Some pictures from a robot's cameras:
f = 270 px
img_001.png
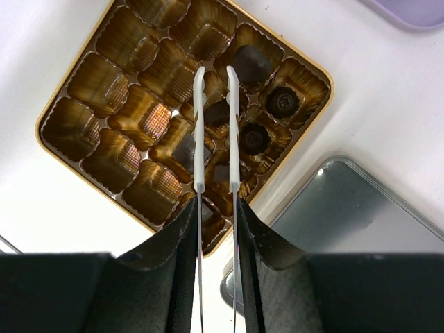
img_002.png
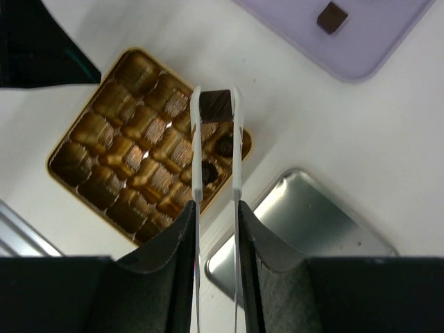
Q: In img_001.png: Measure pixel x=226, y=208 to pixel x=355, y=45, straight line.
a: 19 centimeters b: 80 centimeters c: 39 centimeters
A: a
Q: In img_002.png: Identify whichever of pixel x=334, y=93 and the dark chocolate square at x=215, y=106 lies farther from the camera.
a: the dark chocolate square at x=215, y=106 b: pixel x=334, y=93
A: b
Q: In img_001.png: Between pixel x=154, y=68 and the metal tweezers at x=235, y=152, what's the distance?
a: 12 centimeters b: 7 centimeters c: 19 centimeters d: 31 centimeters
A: a
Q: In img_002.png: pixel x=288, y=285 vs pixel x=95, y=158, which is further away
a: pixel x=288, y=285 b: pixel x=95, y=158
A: b
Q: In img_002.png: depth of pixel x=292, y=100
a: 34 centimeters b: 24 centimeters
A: a
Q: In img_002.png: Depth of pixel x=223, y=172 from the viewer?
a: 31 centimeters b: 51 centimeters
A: a
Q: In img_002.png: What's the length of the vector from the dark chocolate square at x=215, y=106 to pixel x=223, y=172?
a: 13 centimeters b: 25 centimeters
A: a
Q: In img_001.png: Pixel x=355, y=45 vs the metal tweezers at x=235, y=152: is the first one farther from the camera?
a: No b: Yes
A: b
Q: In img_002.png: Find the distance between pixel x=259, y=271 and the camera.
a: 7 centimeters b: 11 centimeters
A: a
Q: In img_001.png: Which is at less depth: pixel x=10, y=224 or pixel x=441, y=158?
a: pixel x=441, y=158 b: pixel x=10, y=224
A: a
